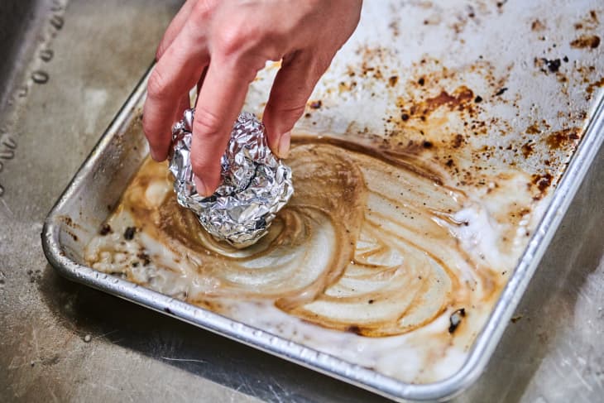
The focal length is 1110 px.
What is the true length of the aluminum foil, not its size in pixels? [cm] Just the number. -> 8
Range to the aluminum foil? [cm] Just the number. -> 59
